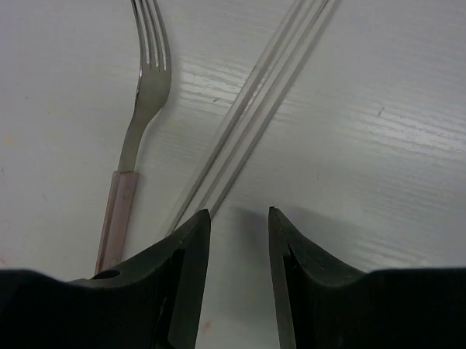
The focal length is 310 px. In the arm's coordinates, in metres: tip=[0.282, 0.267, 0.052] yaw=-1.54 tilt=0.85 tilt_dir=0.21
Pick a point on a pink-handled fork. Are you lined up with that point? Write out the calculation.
Pink-handled fork: at (138, 113)
Where the gripper would land if lowered straight down: (248, 209)
Offset right in the image ≈ -0.056 m
Offset up in the image ≈ 0.054 m
Image right, in the arm's axes = (cos(yaw), sin(yaw)) = (cos(-1.54), sin(-1.54)) = (0.031, -1.000)
Image up, in the arm's axes = (-sin(yaw), cos(yaw)) = (1.000, 0.031)
Move = offset right * image right + offset up * image up = -0.056 * (0.031, -1.000) + 0.054 * (1.000, 0.031) = (0.052, 0.058) m
Target = tip + move = (0.282, 0.267) + (0.052, 0.058) = (0.334, 0.325) m
Distance to move = sqrt(0.052^2 + 0.058^2) = 0.078 m
Lined up (within 0.02 m)? 0.078 >= 0.02, so no
